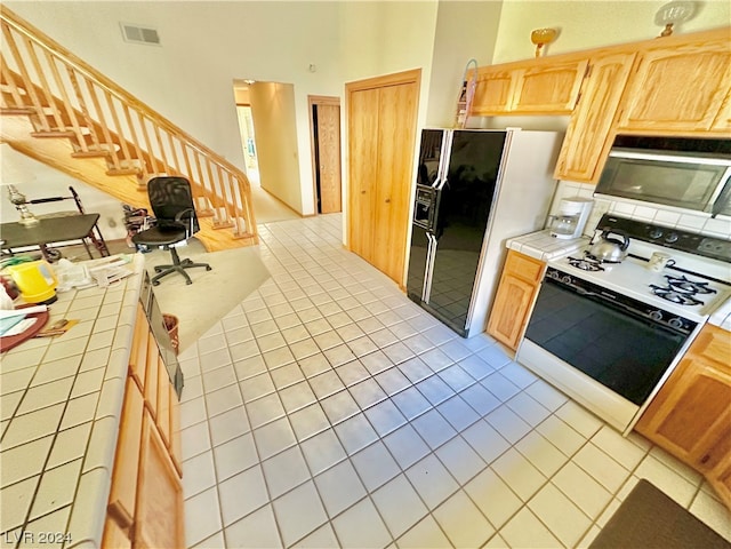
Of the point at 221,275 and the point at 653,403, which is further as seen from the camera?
the point at 221,275

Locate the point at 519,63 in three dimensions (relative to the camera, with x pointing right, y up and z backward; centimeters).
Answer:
(104, 143, -201)

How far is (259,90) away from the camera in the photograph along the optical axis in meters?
6.25

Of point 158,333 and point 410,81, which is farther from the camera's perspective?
point 410,81

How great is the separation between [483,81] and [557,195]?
104 cm

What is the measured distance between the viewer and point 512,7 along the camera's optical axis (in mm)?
2219

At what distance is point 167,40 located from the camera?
3.70 meters

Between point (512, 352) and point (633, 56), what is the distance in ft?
6.42

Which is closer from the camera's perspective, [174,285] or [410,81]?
[410,81]

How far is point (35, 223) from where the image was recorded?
109 inches

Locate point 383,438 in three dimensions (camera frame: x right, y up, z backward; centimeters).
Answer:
(10, -96, -172)

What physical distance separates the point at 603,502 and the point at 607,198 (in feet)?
5.35

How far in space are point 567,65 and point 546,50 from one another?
17.4 inches

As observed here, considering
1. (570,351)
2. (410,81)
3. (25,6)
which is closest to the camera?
(570,351)

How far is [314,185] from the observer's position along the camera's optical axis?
18.0 feet

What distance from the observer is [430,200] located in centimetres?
243

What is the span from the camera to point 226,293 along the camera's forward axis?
3119 mm

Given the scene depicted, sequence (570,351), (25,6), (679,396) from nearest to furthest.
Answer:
1. (679,396)
2. (570,351)
3. (25,6)

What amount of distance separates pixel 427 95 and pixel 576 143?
112 centimetres

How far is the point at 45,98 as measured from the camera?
317cm

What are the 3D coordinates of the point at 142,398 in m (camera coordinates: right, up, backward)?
(-0.84, -0.47, -1.12)

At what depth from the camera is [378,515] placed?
139 cm

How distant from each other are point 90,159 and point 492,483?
4431mm
